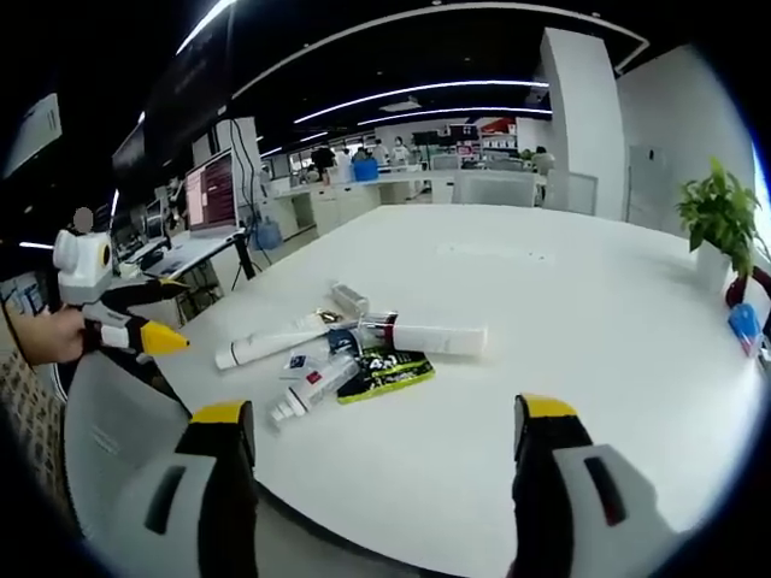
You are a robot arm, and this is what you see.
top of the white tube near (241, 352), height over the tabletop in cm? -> 3.1 cm
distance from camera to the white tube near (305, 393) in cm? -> 24.8 cm
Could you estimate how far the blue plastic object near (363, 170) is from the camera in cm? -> 280.9 cm
